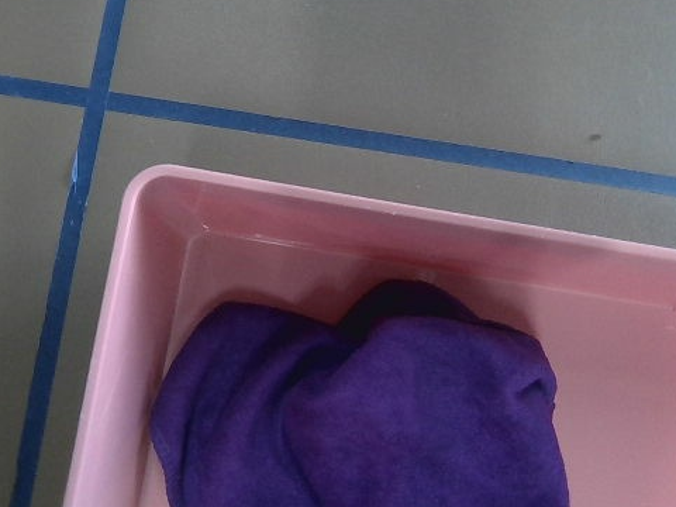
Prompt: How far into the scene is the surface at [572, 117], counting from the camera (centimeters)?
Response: The camera is 35.2 cm from the surface at [572, 117].

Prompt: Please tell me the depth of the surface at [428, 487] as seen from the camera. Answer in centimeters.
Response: 30.1 cm or so.

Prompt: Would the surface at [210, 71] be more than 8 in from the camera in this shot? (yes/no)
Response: yes

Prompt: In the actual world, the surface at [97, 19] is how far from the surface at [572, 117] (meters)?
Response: Looks like 0.257 m.

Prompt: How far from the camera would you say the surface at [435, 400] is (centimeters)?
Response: It's about 29.0 cm away.

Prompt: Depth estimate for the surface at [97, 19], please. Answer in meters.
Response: Roughly 0.330 m.

